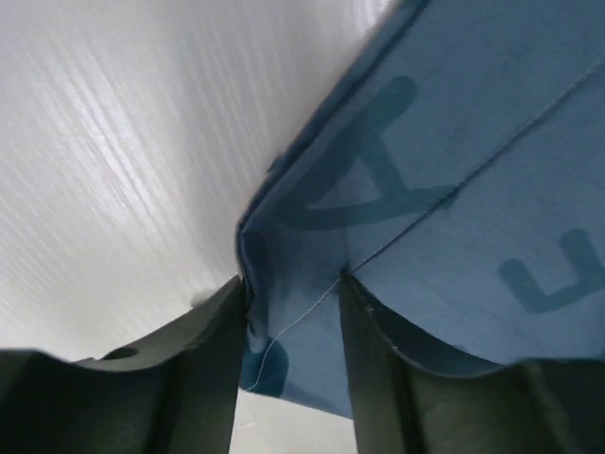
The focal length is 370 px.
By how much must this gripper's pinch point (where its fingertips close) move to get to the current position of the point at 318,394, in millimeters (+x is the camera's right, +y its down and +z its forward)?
(12, 65, 41)

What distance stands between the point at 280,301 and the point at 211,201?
5.0 cm

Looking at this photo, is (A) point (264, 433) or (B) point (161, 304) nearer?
(B) point (161, 304)

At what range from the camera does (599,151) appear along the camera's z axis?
0.112 m

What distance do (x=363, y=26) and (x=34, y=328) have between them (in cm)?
17.6

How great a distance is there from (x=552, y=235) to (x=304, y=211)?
0.089m

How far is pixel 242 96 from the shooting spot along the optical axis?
10.3 cm

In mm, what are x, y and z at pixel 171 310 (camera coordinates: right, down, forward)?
(-55, 34, 154)

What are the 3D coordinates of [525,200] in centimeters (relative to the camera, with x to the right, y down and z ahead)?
(7.4, -1.0, 12.2)

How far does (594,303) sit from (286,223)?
13.3 cm

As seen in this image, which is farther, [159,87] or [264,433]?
[264,433]

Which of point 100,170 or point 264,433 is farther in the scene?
point 264,433

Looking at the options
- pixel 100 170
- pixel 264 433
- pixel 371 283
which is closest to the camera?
pixel 100 170

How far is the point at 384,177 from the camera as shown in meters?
0.116

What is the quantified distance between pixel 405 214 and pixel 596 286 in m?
0.090

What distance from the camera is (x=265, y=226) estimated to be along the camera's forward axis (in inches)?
5.03

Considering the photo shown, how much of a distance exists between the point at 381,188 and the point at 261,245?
0.046m

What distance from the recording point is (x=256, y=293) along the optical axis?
0.466 ft

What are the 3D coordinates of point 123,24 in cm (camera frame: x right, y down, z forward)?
(-4.5, -5.2, 9.2)

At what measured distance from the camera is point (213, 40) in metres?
0.094

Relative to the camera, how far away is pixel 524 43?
0.307ft

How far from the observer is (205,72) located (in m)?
0.099

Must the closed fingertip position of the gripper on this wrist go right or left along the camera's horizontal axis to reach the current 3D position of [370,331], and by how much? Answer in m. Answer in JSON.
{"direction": "right", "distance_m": 0.021}

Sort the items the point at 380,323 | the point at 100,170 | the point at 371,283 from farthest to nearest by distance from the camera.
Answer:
the point at 371,283 → the point at 100,170 → the point at 380,323

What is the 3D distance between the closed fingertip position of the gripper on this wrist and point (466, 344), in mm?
86

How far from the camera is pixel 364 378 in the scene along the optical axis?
0.102 m

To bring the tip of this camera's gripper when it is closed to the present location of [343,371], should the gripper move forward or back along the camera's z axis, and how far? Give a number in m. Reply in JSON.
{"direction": "forward", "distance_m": 0.031}
